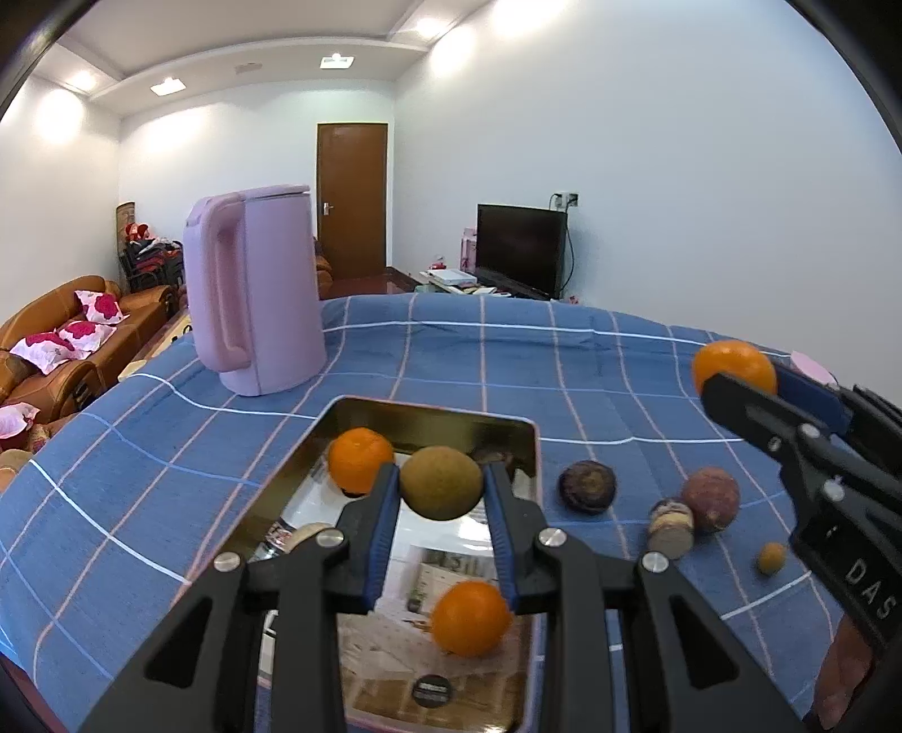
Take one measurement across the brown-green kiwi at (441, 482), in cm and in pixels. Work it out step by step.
Real span ~ 2.5 cm
Edge pixels: (441, 446), (441, 521)
Apparent span = 521 - 446 = 75 px
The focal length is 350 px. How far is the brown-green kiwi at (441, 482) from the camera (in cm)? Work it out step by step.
Depth = focal length * real span / apparent span = 350 * 2.5 / 75 = 11.7 cm
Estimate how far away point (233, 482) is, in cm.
21.9
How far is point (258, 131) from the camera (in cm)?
275.3
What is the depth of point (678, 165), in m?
0.904
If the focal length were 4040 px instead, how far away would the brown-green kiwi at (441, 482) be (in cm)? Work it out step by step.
Depth = focal length * real span / apparent span = 4040 * 2.5 / 75 = 134.7 cm
